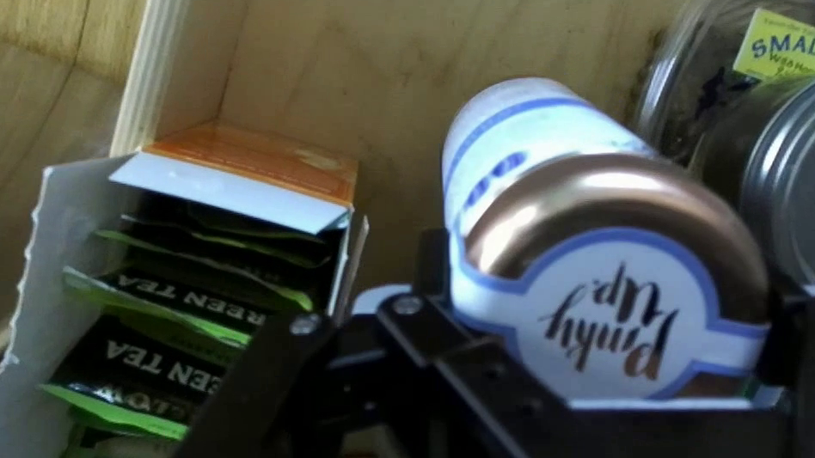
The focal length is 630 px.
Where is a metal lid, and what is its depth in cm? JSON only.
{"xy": [585, 192], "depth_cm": 12.4}
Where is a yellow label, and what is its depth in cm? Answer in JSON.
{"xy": [787, 48], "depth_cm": 25.2}
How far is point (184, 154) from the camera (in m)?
0.198
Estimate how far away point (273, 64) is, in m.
0.287
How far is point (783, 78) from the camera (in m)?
0.237
